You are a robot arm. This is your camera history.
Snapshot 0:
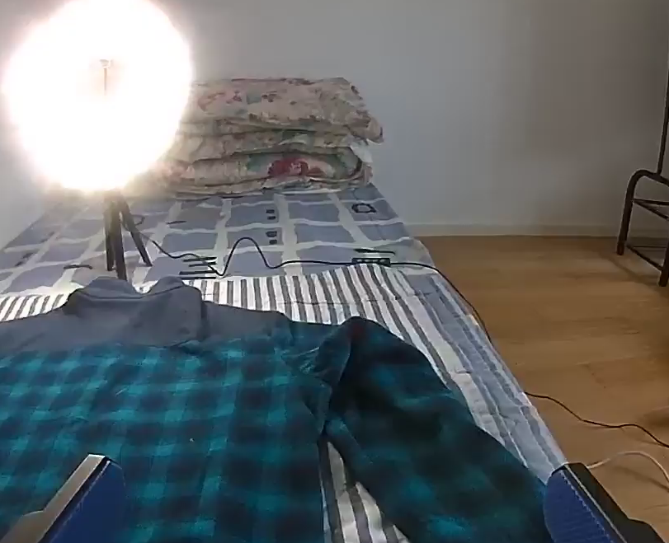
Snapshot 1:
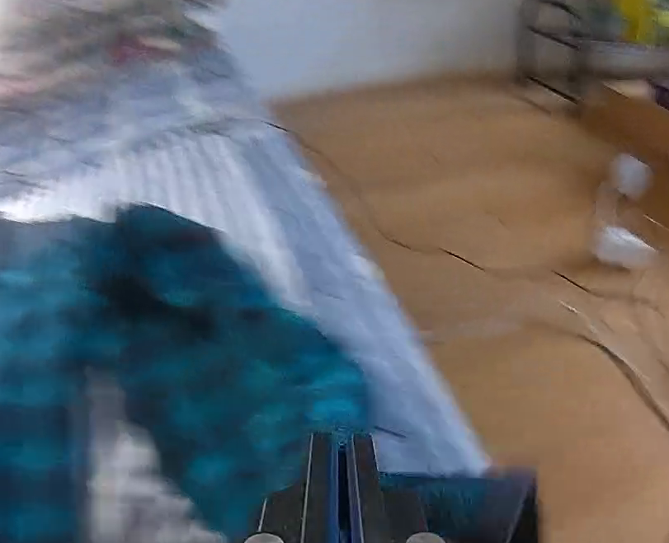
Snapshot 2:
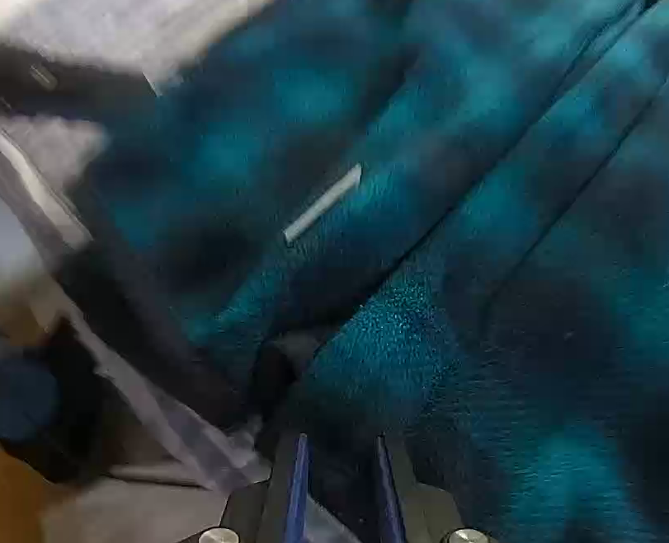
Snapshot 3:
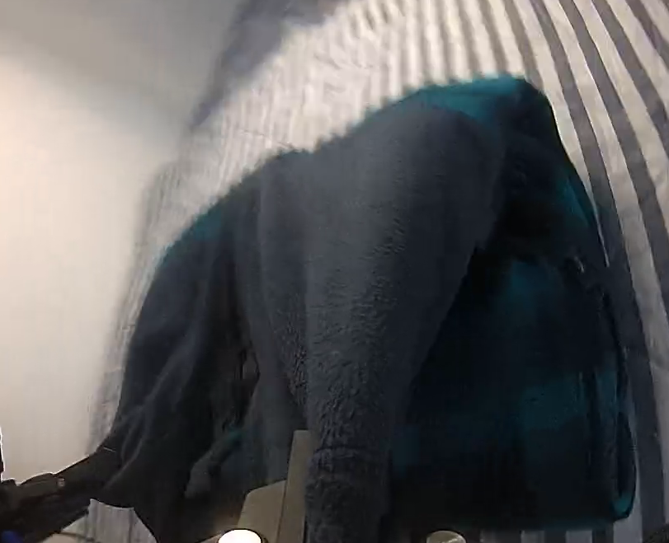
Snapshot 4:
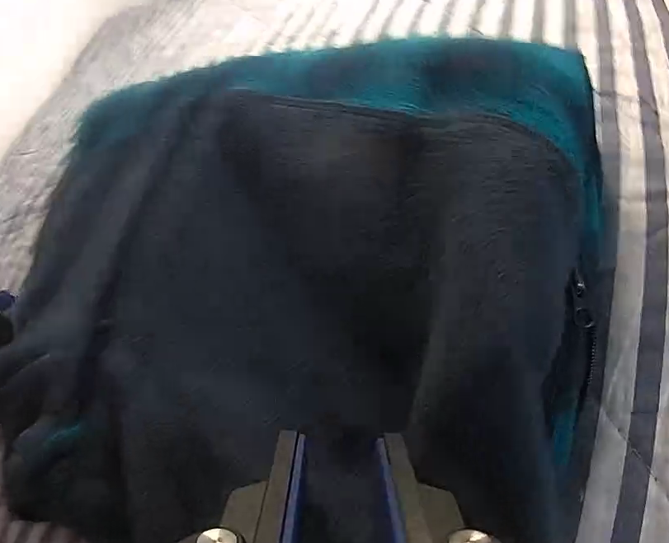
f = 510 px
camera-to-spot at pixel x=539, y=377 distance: 0.4 feet
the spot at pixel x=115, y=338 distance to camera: 0.6 feet
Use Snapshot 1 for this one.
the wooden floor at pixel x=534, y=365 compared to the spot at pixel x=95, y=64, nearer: the wooden floor at pixel x=534, y=365
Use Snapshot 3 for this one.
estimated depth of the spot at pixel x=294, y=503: 0.3 feet
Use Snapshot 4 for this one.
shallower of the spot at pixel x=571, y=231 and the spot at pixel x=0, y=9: the spot at pixel x=571, y=231
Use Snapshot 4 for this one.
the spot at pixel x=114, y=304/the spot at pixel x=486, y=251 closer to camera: the spot at pixel x=486, y=251
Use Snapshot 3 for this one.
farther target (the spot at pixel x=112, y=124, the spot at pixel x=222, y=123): the spot at pixel x=112, y=124
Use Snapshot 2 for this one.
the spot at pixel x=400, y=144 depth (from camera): 0.6 feet
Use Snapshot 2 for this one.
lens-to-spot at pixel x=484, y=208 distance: 0.5 feet
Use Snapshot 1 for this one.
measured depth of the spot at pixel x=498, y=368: 2.4 feet
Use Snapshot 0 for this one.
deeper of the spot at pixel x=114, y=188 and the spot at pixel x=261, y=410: the spot at pixel x=114, y=188
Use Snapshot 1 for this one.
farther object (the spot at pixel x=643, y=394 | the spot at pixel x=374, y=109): the spot at pixel x=374, y=109
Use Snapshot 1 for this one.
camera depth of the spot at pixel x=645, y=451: 1.9 feet
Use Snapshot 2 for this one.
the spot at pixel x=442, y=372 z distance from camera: 0.5 feet
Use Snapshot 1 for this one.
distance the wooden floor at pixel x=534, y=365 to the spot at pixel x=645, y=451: 0.7 feet
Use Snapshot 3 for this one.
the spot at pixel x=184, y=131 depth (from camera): 3.1 feet
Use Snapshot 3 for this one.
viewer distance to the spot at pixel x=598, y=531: 0.5 feet
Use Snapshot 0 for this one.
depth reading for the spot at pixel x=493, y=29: 5.6 feet
